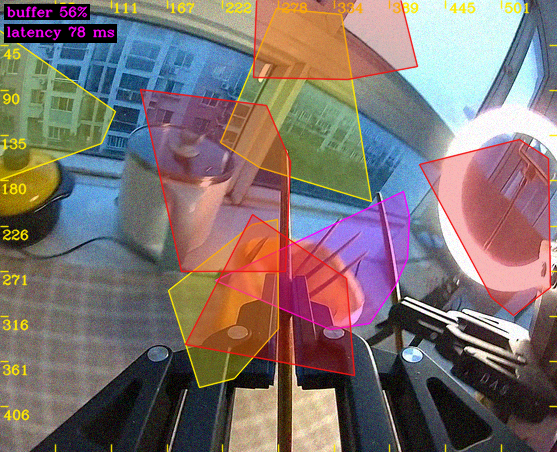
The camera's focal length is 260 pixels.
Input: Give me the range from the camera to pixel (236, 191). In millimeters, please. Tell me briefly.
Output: Looks like 569 millimetres.
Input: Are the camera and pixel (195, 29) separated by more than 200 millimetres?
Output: yes
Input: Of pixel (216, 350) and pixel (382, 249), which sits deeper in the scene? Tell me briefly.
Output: Farther: pixel (382, 249)
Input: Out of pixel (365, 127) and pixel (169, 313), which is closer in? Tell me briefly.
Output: Looks like pixel (169, 313).
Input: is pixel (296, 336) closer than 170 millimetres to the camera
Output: yes
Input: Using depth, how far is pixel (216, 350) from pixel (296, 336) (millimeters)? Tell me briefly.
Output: My estimate is 27 millimetres.
